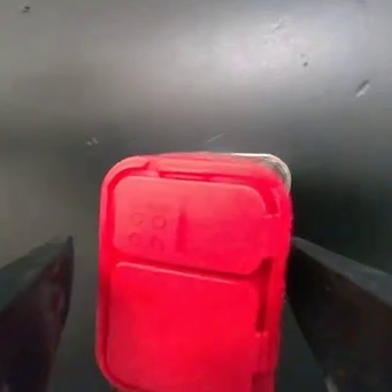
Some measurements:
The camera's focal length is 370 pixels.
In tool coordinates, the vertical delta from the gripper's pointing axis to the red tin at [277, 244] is 16 mm up.
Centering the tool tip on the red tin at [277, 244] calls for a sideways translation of 18 mm right.
